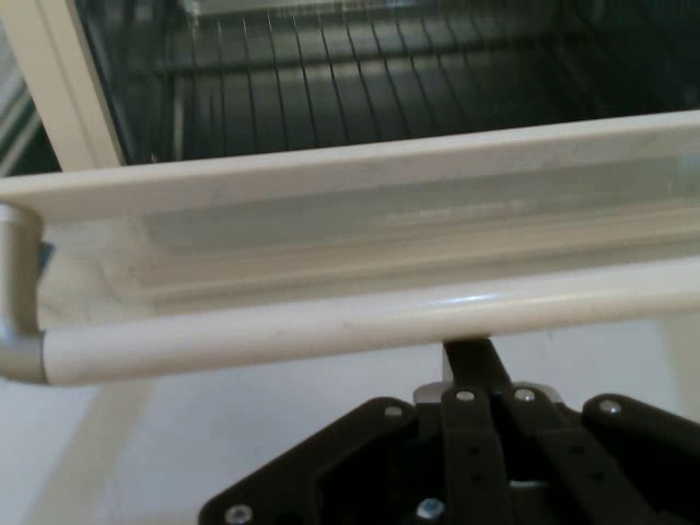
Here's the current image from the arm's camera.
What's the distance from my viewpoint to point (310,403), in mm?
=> 412 millimeters
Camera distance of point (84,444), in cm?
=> 39.8 centimeters
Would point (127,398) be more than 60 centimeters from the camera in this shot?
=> no
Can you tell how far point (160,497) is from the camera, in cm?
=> 37.4 centimeters
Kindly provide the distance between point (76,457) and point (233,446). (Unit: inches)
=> 3.6 inches
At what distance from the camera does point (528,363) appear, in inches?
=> 16.8 inches
